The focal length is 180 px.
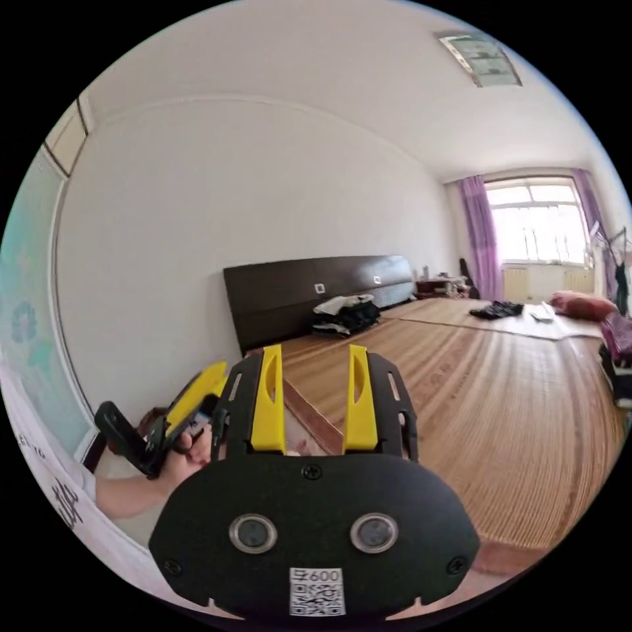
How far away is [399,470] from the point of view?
0.04 m

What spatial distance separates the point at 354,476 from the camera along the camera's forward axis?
0.04 metres

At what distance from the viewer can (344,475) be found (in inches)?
1.76
